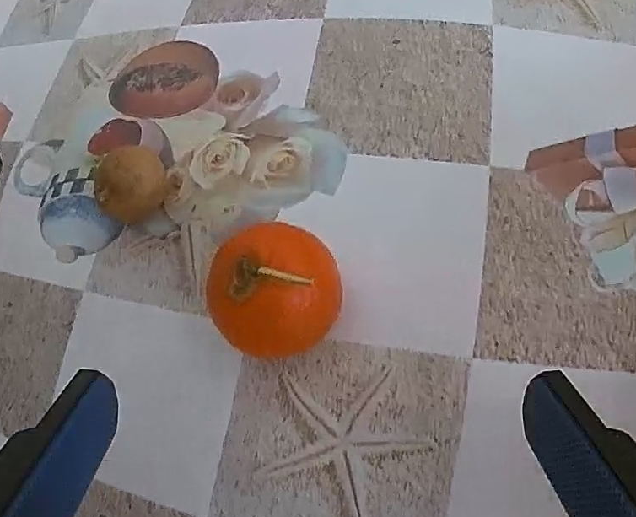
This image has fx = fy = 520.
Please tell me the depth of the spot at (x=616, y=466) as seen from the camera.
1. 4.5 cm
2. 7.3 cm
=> 2
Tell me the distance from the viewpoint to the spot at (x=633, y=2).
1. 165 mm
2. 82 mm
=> 1
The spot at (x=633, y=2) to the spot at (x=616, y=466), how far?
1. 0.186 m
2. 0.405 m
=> 1
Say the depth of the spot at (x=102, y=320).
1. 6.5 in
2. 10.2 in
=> 1
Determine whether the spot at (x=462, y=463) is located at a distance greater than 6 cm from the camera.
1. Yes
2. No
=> 1
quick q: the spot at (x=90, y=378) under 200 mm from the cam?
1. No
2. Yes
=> 2
